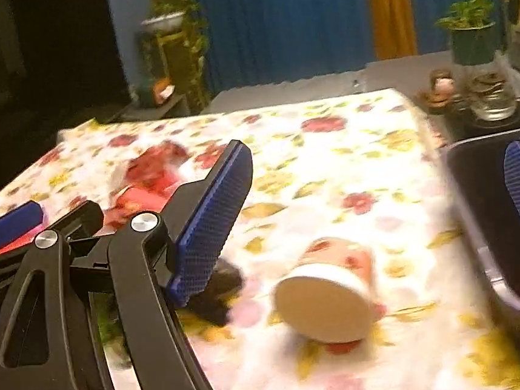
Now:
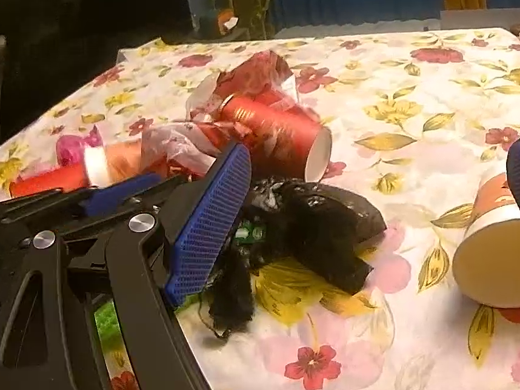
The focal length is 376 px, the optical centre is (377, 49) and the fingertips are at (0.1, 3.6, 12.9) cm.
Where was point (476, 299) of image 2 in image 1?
[305, 335]
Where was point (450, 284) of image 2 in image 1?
[290, 323]
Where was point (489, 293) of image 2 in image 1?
[314, 331]
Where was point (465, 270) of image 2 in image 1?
[289, 314]
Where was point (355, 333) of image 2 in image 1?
[219, 356]
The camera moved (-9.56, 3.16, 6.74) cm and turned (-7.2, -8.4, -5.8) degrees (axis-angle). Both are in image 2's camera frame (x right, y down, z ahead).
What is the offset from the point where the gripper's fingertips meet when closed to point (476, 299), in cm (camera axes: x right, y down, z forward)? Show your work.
Same point in image 1: (305, 335)
Lens distortion: too large to triangulate
Estimated depth ≈ 17.1 cm
Right of the camera ≈ 5.5 cm
Down from the camera ≈ 14.0 cm
Offset = (right, down, depth) - fingertips = (5.5, 14.0, 17.1) - (0.1, 3.6, 12.9) = (5.4, 10.4, 4.2) cm
Would closing now pinch that exact spot? no
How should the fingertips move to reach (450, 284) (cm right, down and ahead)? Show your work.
Same point in image 1: (290, 323)
Lens distortion: too large to triangulate
Estimated depth ≈ 19.2 cm
Right of the camera ≈ 4.4 cm
Down from the camera ≈ 14.2 cm
Offset = (right, down, depth) - fingertips = (4.4, 14.2, 19.2) - (0.1, 3.6, 12.9) = (4.3, 10.6, 6.3) cm
Would closing now pinch that exact spot? no
